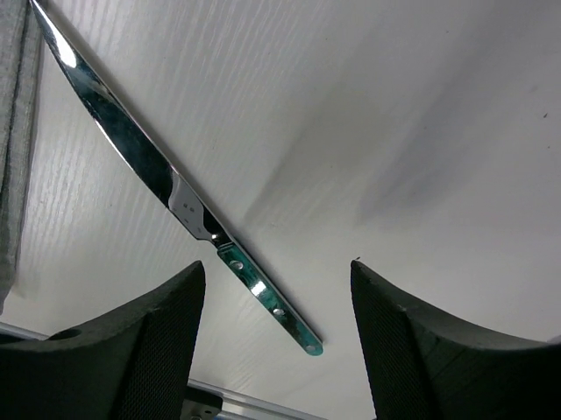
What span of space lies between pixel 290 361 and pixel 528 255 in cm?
18.8

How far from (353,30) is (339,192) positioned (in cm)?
7.0

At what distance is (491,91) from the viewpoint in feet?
0.41

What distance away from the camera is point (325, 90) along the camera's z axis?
0.421 feet

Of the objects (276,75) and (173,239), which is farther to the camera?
(173,239)

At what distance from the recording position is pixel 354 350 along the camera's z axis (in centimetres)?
26.3

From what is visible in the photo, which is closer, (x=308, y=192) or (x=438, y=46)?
(x=438, y=46)

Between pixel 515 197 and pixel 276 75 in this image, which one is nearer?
pixel 276 75

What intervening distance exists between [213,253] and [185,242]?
17 mm

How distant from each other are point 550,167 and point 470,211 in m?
0.04

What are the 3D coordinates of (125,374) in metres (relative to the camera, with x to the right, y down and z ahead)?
(-0.033, 0.036, 0.074)

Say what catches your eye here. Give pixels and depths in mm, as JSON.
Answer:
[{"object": "knife", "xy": [149, 166], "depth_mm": 152}]

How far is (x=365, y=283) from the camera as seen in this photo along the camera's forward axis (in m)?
0.12

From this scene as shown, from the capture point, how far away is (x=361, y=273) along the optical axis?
0.13 meters

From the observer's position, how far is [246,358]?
0.28 m

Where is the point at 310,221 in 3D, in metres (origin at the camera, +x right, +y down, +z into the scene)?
(0.016, 0.006, 0.174)

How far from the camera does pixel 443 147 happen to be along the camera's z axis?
14.2 centimetres

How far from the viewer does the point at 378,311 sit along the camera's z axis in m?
0.11
